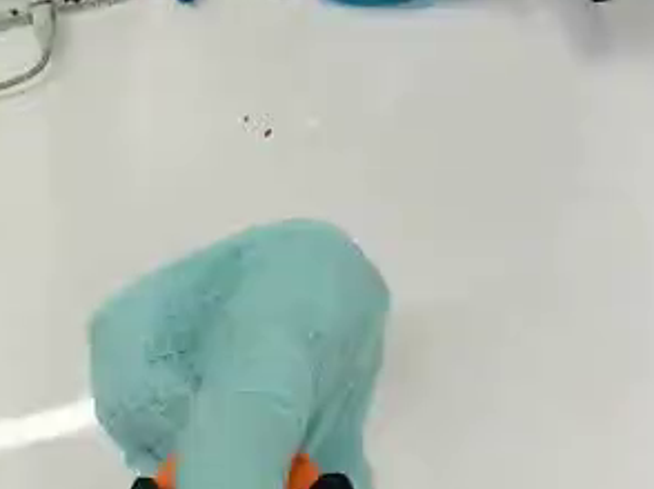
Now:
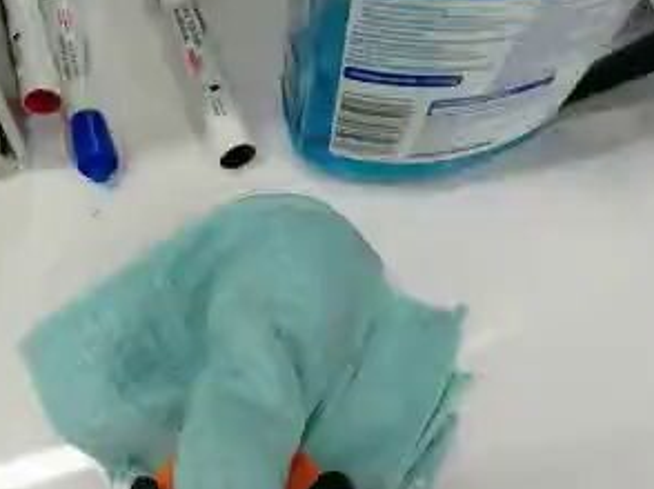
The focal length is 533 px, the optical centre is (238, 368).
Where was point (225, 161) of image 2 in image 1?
out of view
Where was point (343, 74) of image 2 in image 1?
out of view
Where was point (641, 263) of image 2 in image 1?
[531, 54]
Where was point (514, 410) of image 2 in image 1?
[445, 137]
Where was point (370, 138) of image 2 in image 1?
out of view
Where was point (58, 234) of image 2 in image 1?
[160, 33]
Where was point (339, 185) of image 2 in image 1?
[340, 6]
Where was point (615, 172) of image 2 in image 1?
[518, 1]
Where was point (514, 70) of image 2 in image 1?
out of view
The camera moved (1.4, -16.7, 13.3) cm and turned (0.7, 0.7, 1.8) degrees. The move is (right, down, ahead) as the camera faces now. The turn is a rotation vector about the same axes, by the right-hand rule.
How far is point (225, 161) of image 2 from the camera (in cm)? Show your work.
In image 1: out of view, so can't triangulate
Depth by eye ≈ 23.3 cm
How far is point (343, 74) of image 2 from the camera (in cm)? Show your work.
In image 1: out of view, so can't triangulate
Depth by eye ≈ 17.3 cm
